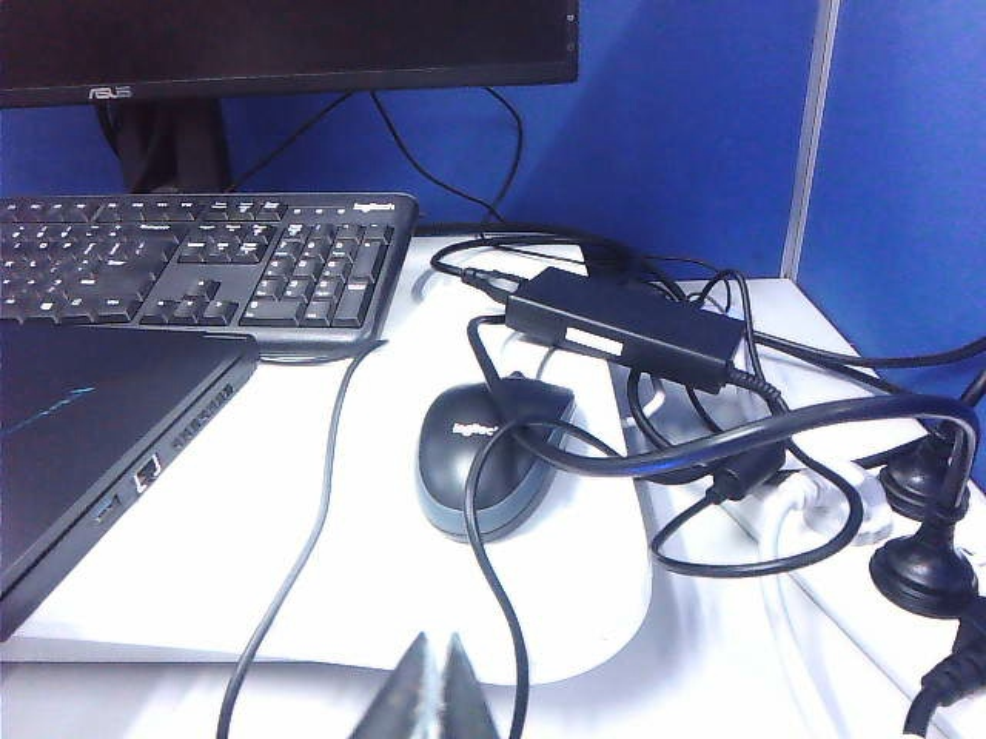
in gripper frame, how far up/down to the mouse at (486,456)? The TCP, moving up or down in the gripper frame to center on the mouse at (486,456), needs to go 7.9 centimeters down.
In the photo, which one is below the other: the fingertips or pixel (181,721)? In the photo, pixel (181,721) is below the fingertips.
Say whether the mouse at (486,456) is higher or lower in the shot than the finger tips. In the shot, the mouse at (486,456) appears higher than the finger tips.
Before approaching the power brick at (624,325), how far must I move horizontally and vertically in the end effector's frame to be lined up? Move 7.1 centimeters to the right and 10.2 centimeters down.
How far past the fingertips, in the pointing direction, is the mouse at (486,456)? The mouse at (486,456): 13.8 centimeters.
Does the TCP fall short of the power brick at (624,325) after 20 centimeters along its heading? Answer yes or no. yes
